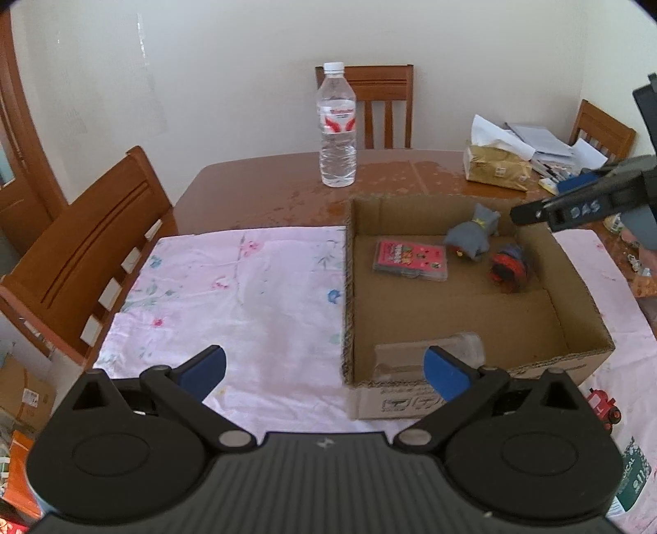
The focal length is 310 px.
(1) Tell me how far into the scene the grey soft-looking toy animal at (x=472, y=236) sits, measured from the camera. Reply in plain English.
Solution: Looks like 33.0 cm.
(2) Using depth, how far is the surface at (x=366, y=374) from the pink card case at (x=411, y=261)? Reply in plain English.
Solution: Approximately 14.7 cm.
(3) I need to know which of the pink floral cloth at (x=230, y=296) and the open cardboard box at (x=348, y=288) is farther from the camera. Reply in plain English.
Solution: The more distant is the pink floral cloth.
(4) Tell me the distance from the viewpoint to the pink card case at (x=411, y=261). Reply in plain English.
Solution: The depth is 34.3 cm.
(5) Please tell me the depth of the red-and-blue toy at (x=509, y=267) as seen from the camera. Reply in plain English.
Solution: Around 29.5 cm.
